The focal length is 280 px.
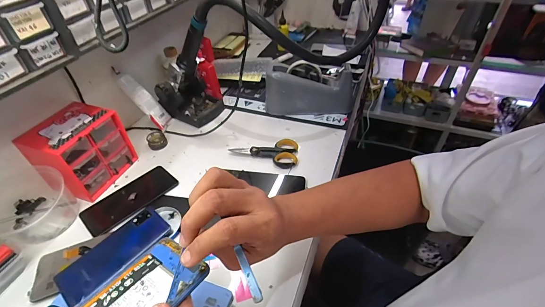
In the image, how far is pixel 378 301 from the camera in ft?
1.693

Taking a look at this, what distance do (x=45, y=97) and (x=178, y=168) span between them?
26.4 cm

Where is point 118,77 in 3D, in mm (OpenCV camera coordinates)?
(-330, -163, 607)

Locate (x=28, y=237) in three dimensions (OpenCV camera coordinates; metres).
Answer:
(-0.392, 0.135, 0.455)

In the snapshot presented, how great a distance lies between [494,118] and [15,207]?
1.769 m

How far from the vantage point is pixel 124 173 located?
21.86 inches

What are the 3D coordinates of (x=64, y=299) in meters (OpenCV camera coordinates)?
(-0.274, 0.193, 0.373)

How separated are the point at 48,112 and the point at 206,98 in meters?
0.316

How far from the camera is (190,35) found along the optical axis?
55.1cm

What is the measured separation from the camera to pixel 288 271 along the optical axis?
1.304 feet

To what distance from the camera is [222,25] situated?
1.003 metres

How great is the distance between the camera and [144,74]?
66.5 cm

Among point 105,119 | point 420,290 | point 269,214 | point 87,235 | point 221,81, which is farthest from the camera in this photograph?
point 221,81

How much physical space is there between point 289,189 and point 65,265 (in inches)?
14.35

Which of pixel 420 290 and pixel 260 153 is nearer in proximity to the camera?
pixel 420 290

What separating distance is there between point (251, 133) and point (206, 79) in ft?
0.623

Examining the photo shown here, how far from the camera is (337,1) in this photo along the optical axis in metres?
1.095

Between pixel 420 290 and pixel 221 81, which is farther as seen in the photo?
pixel 221 81

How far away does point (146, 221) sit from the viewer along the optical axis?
1.482ft

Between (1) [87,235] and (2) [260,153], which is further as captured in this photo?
(2) [260,153]

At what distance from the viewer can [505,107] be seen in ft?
4.489

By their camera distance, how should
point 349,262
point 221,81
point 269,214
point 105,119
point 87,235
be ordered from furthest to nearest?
point 221,81 → point 349,262 → point 105,119 → point 87,235 → point 269,214

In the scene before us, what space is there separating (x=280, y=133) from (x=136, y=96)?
325 millimetres
